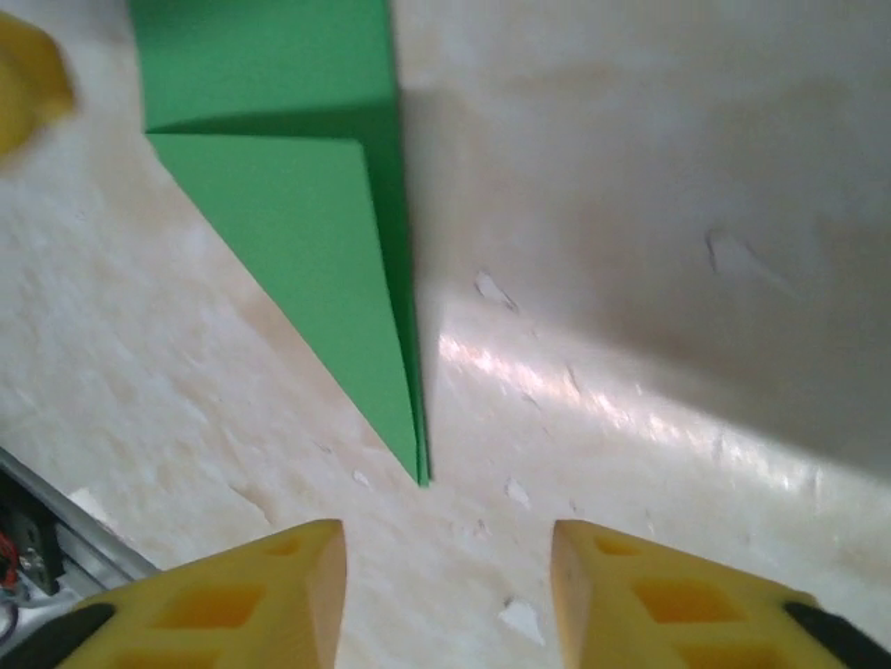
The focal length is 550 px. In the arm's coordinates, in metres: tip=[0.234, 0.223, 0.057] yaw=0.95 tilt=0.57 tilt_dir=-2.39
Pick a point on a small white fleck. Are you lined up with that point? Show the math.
Small white fleck: at (521, 616)
Going straight down, the gripper lands at: (555, 429)
Gap right in the image ≈ -0.007 m
Gap up in the image ≈ -0.063 m
Image right, in the arm's axes = (cos(yaw), sin(yaw)) = (cos(0.95), sin(0.95)) = (0.582, 0.813)
Image up, in the arm's axes = (-sin(yaw), cos(yaw)) = (-0.813, 0.582)
Move = gap right · image right + gap up · image up = -0.007 · (0.582, 0.813) + (-0.063) · (-0.813, 0.582) = (0.047, -0.042) m
New position = tip + move = (0.234, 0.223) + (0.047, -0.042) = (0.281, 0.181) m
Length of the move = √(0.047² + (-0.042)²) = 0.063 m
Lined up (within 0.02 m)? 0.063 ≥ 0.02, so no
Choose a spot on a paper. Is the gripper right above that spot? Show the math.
Paper: at (233, 68)
Going straight down, the gripper lands at: (555, 429)
Gap right in the image ≈ -0.099 m
Gap up in the image ≈ 0.085 m
Image right, in the arm's axes = (cos(yaw), sin(yaw)) = (cos(0.95), sin(0.95)) = (0.582, 0.813)
Image up, in the arm's axes = (-sin(yaw), cos(yaw)) = (-0.813, 0.582)
Move = gap right · image right + gap up · image up = -0.099 · (0.582, 0.813) + 0.085 · (-0.813, 0.582) = (-0.127, -0.031) m
New position = tip + move = (0.234, 0.223) + (-0.127, -0.031) = (0.107, 0.192) m
Length of the move = √((-0.127)² + (-0.031)²) = 0.131 m
Lined up (within 0.02 m)? 0.131 ≥ 0.02, so no
